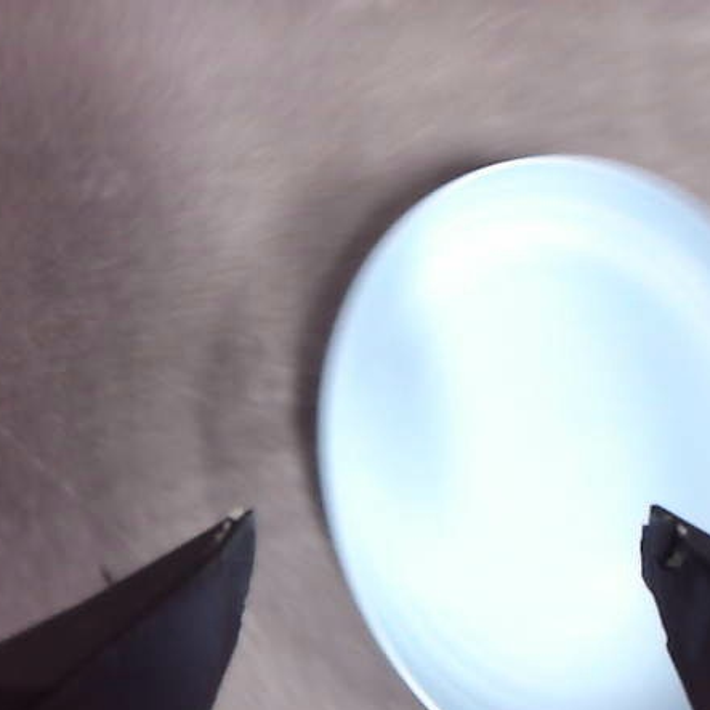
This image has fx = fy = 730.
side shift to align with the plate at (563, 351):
Right: 4.1 centimeters.
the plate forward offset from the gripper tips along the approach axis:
13.4 centimeters.
